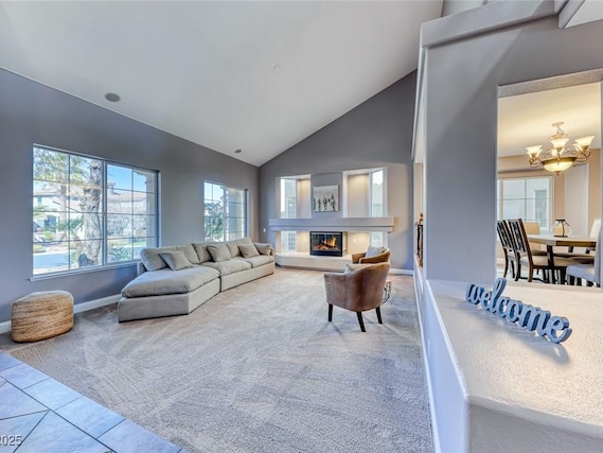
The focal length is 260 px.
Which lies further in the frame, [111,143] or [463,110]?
[111,143]

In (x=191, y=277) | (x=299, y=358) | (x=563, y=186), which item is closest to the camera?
(x=299, y=358)

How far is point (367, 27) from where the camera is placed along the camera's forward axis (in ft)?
14.5

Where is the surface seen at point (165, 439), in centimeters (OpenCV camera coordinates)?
(-79, 124, 153)

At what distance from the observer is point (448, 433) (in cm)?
109

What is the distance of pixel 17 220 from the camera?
3214mm

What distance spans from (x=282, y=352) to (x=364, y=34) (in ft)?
16.7

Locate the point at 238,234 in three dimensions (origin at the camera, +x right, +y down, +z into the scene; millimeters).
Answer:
(-1762, 241, 7458)

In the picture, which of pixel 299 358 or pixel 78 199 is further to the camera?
pixel 78 199

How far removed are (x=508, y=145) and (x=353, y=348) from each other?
4860mm

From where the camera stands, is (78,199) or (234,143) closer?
(78,199)

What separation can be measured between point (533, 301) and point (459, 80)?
1.59 meters

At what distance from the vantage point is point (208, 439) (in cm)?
155

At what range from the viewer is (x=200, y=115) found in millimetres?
5041

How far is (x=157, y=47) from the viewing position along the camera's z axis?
3.48 metres

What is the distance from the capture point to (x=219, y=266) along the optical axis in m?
4.82

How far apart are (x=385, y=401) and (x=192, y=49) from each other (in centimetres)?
462

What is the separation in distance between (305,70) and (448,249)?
4313 mm

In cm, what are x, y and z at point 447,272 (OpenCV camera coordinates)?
(111, 35, 200)

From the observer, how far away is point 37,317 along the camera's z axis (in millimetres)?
2793

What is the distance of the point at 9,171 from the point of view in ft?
10.3

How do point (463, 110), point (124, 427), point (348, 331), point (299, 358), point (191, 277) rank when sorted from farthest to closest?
point (191, 277) > point (348, 331) > point (299, 358) > point (463, 110) > point (124, 427)

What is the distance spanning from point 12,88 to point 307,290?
4859mm
